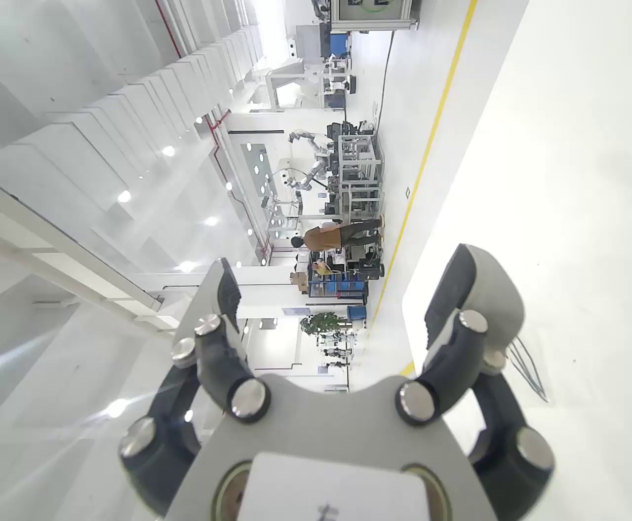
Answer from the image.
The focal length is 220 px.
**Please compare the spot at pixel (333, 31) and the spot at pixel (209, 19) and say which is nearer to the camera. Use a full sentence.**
Between the spot at pixel (333, 31) and the spot at pixel (209, 19), the one that comes first in depth is the spot at pixel (333, 31).

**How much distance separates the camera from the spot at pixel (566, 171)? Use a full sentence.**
The scene depth at the spot at pixel (566, 171) is 0.8 feet.

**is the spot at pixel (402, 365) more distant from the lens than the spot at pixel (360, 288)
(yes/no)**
No

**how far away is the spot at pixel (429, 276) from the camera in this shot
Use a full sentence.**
Seen from the camera, the spot at pixel (429, 276) lies at a depth of 2.0 feet.

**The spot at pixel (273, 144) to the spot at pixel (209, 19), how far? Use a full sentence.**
Measured in 3D, the distance from the spot at pixel (273, 144) to the spot at pixel (209, 19) is 9.3 feet.

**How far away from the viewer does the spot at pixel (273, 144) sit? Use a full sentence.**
The spot at pixel (273, 144) appears at a camera distance of 19.8 feet.

